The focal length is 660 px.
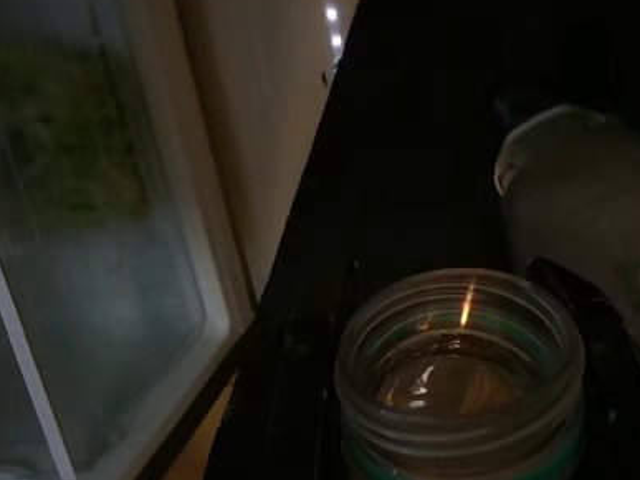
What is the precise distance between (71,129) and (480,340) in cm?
51.2

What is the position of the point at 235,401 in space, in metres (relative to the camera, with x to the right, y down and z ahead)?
(-0.010, 0.019, 0.080)

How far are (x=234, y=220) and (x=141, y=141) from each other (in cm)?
12.4

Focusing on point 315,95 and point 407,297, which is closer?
point 407,297

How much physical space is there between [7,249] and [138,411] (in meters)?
0.178

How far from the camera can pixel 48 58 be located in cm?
52.0

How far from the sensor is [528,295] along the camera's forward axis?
8.7 centimetres

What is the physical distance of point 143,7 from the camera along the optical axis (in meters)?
0.608

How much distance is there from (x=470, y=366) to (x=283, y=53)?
558mm

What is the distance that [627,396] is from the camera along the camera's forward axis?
0.225 ft

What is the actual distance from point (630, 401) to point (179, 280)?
23.68 inches

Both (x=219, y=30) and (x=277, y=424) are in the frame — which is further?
(x=219, y=30)

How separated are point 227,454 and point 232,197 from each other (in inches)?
23.87

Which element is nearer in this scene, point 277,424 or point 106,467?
point 277,424

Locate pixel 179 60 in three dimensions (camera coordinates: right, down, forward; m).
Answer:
(-0.130, -0.168, 0.626)

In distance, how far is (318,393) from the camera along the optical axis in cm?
7.4

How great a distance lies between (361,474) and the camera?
74 millimetres

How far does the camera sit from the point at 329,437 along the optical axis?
0.071m

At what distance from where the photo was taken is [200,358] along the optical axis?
662 mm

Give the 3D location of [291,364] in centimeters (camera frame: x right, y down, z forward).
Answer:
(-0.3, 1.5, 7.9)

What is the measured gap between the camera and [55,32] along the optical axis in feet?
1.728
